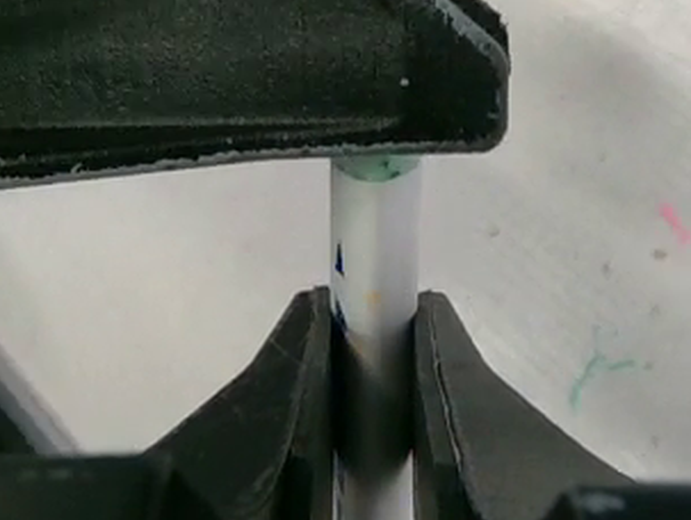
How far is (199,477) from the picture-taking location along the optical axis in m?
0.08

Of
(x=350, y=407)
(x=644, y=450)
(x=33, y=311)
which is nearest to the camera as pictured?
(x=350, y=407)

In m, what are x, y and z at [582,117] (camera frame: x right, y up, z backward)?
(0.072, 0.044, -0.269)

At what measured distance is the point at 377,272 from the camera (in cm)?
12.3

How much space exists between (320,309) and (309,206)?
17.7 centimetres

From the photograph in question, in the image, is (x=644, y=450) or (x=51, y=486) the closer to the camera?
(x=51, y=486)

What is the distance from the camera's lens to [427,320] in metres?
0.13

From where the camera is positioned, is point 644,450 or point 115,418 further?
point 115,418

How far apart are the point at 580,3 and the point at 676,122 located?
0.159ft

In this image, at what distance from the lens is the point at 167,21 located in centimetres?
9.9

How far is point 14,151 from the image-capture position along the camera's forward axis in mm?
103

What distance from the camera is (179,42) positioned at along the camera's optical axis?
10.0 cm

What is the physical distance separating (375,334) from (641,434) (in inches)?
6.20

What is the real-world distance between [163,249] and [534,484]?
0.28 m

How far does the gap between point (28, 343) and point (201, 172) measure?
0.10 meters

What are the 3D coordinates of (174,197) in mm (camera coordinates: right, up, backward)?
(-64, 24, -340)

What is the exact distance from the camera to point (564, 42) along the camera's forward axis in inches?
10.74

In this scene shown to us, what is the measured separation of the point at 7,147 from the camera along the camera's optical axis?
0.340 ft

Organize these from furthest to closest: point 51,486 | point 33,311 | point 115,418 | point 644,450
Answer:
1. point 33,311
2. point 115,418
3. point 644,450
4. point 51,486

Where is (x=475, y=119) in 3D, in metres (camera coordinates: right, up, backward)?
(0.015, 0.016, -0.103)

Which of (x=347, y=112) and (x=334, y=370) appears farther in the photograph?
(x=334, y=370)

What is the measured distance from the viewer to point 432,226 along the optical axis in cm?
29.0

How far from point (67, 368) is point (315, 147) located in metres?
0.28
